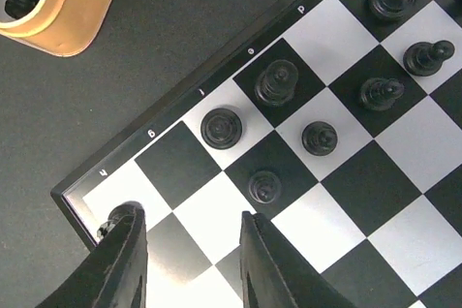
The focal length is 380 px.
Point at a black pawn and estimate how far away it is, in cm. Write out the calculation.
Location: (423, 58)
Edge pixels: (403, 60), (450, 57)
Size in pixels = √((450 - 403)² + (60 - 57)²) = 47 px
Physical size ≈ 2.0 cm
Distance = focal length · physical size / size in pixels = 380 · 2.0 / 47 = 16.2 cm
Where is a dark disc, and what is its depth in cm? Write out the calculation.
Location: (221, 125)
Edge pixels: (200, 128), (241, 128)
Size in pixels = 241 - 200 = 41 px
Physical size ≈ 1.9 cm
Distance = focal length · physical size / size in pixels = 380 · 1.9 / 41 = 17.6 cm
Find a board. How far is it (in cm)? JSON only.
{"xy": [391, 213], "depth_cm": 16.8}
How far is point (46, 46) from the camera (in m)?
0.187
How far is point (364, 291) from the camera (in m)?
0.166
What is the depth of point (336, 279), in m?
0.169
